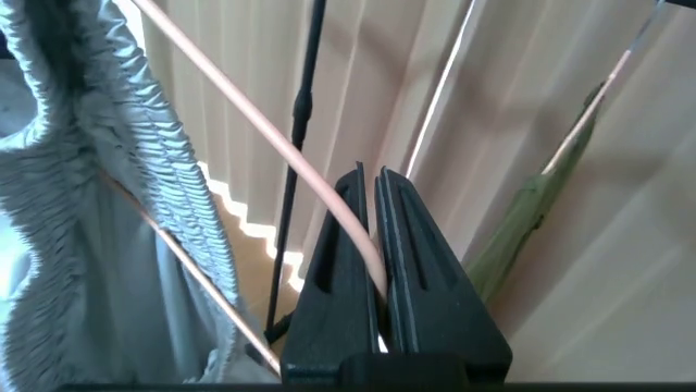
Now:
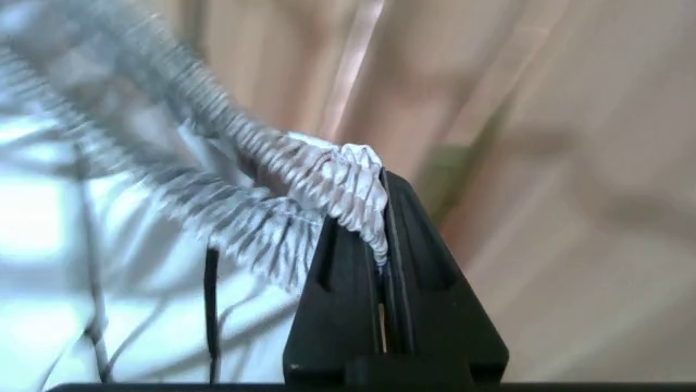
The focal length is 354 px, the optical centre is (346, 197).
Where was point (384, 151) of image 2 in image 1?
[465, 177]
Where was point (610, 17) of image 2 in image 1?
out of view
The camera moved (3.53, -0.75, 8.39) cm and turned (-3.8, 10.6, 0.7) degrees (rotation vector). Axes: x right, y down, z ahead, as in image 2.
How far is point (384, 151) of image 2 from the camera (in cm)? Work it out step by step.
In image 1: (465, 177)
Lens distortion: small
With the camera's turn undone = (465, 177) rotated by (3.8, -10.6, -0.7) degrees = (396, 154)
Shift in x = 396 - 384 = 12 px
Pixels from centre = 396 - 346 = 50 px
Depth = (focal length * move right - pixels from centre * move ahead) / shift = (354 * 3.53 - 50 * 8.39) / 12 = (1249.62 - 419.5) / 12 = 830.12 / 12 = 69.2 cm
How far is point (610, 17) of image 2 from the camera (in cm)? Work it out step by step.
In image 1: out of view, so can't triangulate
Estimated depth ~ 43.6 cm
